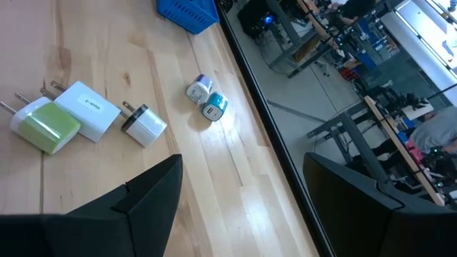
Going 5 inches along the direction the fingers point: short of the green charger @ (41, 123) still? True or false?
Answer: False
how much to nudge the hand left or right for the green charger @ (41, 123)
Use inches.
Answer: 5.9 inches to the left
Tell me if the tool tip is pointed at the white plug @ (145, 126) with no more than 2 inches of miss. True or false?
Answer: False
How far in front of the tool tip does the white charger @ (96, 113) sit along the tool axis, ignoring sideways offset in inches?
Answer: 4.2 inches
Within 2 inches, is the end effector aimed at the white charger @ (96, 113)? True or false?
Answer: False
Camera-to-white plug @ (145, 126) range in inches?
Answer: 9.3 inches
